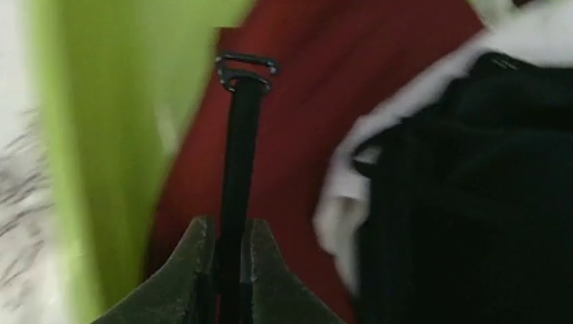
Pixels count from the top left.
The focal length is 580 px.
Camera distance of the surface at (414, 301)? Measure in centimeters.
The surface at (414, 301) sits about 19.0 cm away.

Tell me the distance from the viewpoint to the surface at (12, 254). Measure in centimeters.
That's 23.9 cm.

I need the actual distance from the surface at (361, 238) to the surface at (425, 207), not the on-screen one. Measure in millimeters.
Estimated: 25 mm.

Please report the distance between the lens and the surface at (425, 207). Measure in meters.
The surface at (425, 207) sits about 0.190 m away.

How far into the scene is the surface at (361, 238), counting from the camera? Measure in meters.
0.200 m or so.

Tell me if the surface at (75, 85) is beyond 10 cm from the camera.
yes

